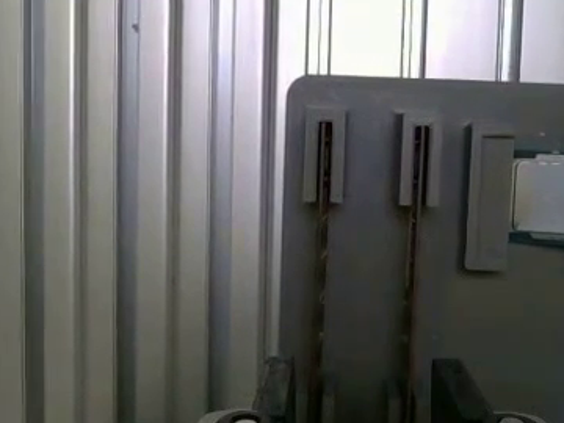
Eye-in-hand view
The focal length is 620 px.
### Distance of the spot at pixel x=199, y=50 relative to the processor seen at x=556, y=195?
Roughly 155 mm

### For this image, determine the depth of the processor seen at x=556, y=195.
Roughly 235 mm

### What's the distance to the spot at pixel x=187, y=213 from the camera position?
Roughly 263 mm

